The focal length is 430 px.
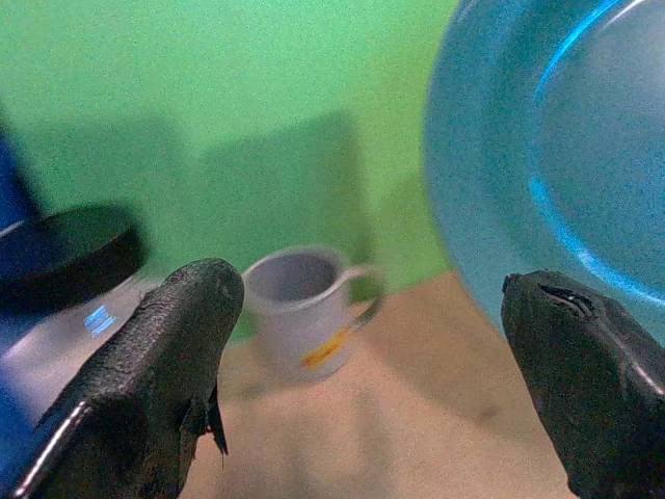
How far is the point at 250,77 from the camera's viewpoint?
1.043 feet

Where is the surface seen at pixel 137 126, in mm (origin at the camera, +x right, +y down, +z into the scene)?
(-144, -89, 307)

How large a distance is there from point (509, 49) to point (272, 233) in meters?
0.25

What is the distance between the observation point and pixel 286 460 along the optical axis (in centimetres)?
29.6

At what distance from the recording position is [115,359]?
0.07m

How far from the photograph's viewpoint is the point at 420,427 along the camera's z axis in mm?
299

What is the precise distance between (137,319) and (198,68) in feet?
0.91

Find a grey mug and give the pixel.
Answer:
[308,313]

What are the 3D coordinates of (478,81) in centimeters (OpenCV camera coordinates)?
(6.2, -7.2, 18.2)

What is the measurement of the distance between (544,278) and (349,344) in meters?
0.30

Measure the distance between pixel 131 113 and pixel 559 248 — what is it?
0.29m

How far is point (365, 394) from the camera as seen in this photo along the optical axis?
33.4cm

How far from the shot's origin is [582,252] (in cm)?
17.4

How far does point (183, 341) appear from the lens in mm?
74

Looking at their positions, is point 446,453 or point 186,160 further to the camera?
point 186,160

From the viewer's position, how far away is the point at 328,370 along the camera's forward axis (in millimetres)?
354

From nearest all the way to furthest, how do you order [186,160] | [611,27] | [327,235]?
1. [611,27]
2. [186,160]
3. [327,235]

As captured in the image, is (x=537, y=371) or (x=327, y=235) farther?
(x=327, y=235)
